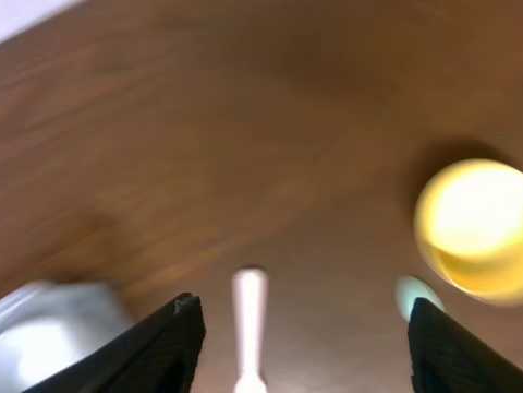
Along where the gripper points, the separation between its tips and the white spoon at [250, 278] is 22.2 centimeters.
The distance separating the yellow bowl at [491, 228] from the fingertips is 32.2 centimeters.
The side offset from the fingertips to the white spoon at [250, 278] works out to 5.4 centimeters to the left.
